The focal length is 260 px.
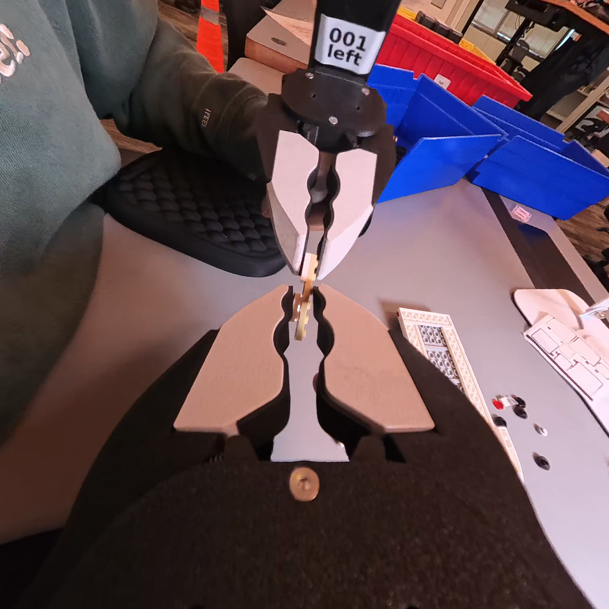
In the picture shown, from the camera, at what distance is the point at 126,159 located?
0.892 feet

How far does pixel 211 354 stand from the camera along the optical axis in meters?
0.085

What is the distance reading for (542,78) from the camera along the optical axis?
7.915ft

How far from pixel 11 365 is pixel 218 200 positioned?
0.196m

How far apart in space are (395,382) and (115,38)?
1.140ft

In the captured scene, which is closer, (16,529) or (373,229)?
(16,529)

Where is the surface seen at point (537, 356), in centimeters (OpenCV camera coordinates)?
(28.1, 6.2, 30.8)

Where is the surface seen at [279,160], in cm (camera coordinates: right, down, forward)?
(-1.5, -8.5, 15.2)

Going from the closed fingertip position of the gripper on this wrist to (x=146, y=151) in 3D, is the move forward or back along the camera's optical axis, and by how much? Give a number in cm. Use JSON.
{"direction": "forward", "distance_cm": 15.5}

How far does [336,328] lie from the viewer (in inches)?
3.80

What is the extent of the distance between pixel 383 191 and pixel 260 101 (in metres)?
0.195

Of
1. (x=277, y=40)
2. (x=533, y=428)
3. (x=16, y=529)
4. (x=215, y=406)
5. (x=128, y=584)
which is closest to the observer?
(x=128, y=584)

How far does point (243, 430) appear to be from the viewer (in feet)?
0.213

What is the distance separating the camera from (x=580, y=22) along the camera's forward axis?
6.632 feet

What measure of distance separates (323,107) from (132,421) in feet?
0.645

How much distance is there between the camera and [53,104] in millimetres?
144

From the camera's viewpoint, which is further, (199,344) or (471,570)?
(199,344)

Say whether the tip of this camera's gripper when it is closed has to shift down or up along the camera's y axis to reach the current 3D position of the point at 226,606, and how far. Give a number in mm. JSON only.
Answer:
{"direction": "down", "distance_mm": 52}

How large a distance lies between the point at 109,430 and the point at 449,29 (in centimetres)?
119.8

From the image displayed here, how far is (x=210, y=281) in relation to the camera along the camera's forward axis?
22.8 centimetres

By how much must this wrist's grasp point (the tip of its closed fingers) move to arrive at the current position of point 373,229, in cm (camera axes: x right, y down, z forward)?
(9.4, -9.4, 20.4)

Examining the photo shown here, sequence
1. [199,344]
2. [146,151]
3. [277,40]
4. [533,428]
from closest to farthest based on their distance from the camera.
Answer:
[199,344]
[533,428]
[146,151]
[277,40]

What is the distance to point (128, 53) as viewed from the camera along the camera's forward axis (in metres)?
0.233

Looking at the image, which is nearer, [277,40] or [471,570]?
[471,570]

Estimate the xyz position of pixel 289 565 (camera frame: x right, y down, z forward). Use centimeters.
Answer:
(-0.2, 4.1, 4.0)

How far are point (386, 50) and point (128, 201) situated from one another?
0.716m

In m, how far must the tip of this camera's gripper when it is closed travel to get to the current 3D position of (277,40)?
0.742
